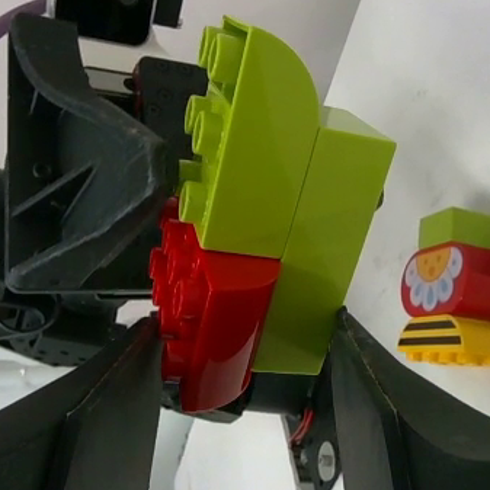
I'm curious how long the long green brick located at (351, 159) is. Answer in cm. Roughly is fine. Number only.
7
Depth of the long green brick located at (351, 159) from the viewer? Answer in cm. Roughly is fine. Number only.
13
